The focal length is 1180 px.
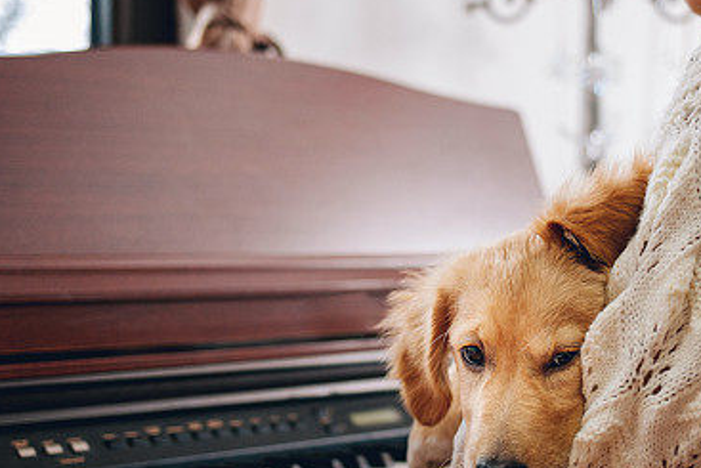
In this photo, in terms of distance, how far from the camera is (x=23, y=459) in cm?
143

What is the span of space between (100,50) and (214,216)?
12.7 inches

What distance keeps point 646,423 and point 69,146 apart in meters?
1.03

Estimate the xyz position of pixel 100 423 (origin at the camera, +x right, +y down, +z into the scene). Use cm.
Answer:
(-32, 24, 153)

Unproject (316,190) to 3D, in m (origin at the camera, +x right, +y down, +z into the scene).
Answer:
(-0.06, -0.07, 1.95)

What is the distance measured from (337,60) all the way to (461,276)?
1830 millimetres

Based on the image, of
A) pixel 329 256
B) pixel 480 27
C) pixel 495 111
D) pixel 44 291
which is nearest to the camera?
pixel 44 291

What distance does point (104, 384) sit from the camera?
1563 millimetres

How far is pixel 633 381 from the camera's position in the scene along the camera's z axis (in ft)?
3.27

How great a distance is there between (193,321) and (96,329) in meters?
0.14

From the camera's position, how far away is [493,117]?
2.33 metres

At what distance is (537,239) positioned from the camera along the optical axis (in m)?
1.18

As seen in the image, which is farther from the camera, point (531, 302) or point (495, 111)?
point (495, 111)

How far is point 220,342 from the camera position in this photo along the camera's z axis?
1.66 m

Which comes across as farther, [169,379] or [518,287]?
[169,379]

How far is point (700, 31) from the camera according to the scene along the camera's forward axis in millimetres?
4022

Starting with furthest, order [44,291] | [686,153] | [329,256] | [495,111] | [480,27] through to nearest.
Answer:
1. [480,27]
2. [495,111]
3. [329,256]
4. [44,291]
5. [686,153]

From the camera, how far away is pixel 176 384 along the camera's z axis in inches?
63.5

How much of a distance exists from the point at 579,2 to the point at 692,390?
2.86 meters

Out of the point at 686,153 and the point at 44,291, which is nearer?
the point at 686,153

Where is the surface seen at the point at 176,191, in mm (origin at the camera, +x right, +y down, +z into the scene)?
(-260, -64, 1791)

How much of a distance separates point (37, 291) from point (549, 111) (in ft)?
7.74

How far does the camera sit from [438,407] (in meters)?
1.29
